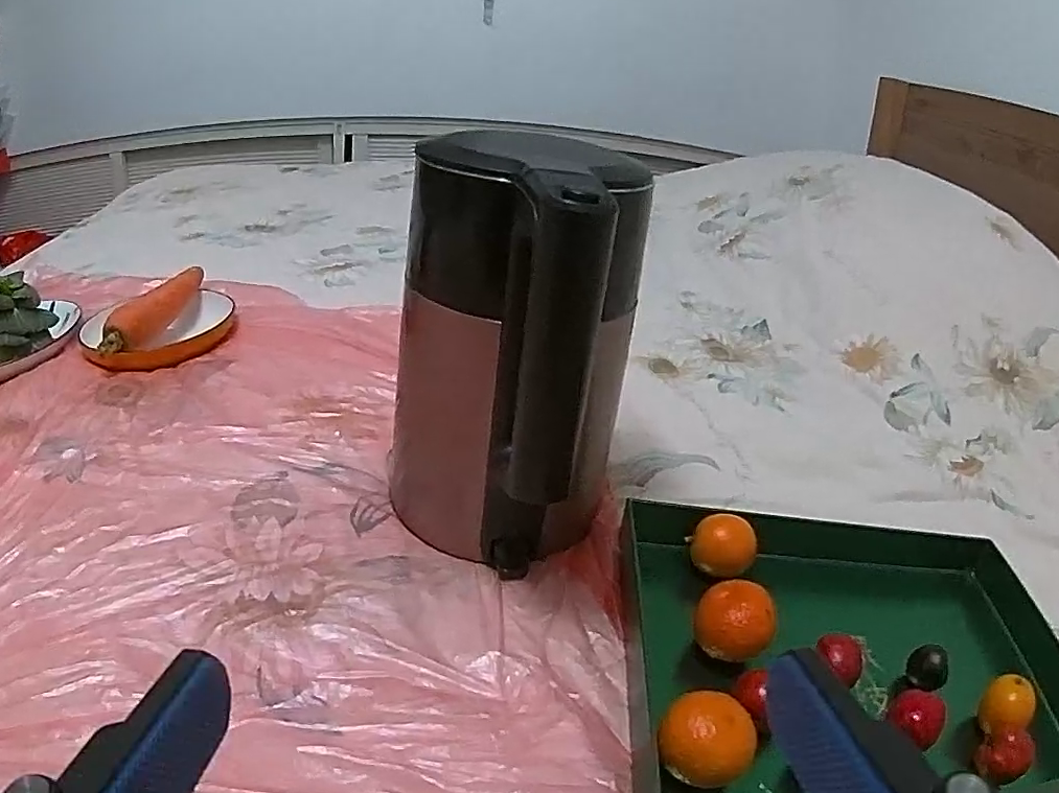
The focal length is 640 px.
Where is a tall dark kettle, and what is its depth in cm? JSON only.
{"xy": [461, 484], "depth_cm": 36.8}
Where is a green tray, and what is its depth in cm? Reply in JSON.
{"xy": [891, 587], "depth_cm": 37.6}
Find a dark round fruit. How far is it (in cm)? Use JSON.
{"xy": [925, 668], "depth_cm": 28.9}
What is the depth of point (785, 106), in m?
1.786
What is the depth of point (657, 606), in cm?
35.2
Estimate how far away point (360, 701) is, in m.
0.276
